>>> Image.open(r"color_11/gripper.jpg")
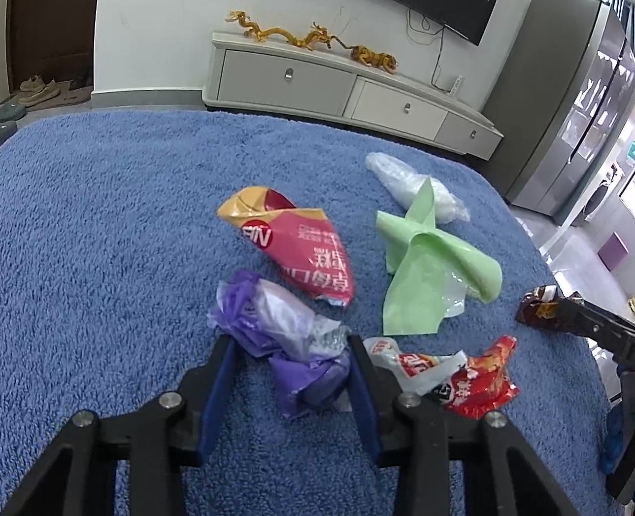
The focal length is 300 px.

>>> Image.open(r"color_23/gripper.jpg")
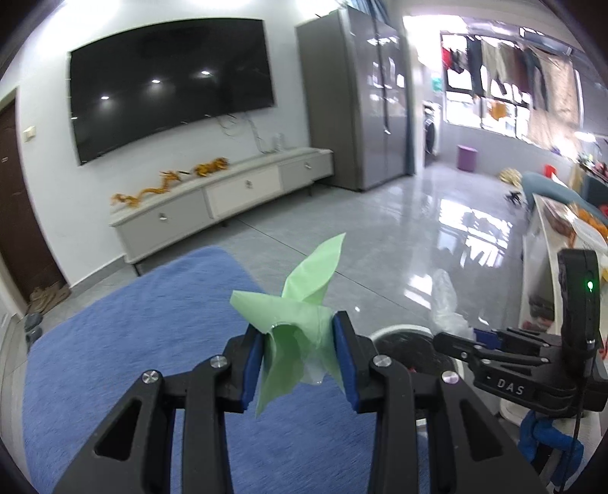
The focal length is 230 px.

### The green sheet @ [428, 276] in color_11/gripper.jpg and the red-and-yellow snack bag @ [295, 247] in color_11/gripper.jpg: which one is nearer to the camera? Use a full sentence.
For the green sheet @ [428, 276] in color_11/gripper.jpg versus the red-and-yellow snack bag @ [295, 247] in color_11/gripper.jpg, closer to the camera is the red-and-yellow snack bag.

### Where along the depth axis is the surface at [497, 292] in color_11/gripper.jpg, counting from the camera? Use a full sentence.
Looking through the camera, the surface at [497, 292] in color_11/gripper.jpg is about 5.8 inches away.

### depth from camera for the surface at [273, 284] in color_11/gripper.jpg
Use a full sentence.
The camera is separated from the surface at [273, 284] in color_11/gripper.jpg by 4.9 inches.

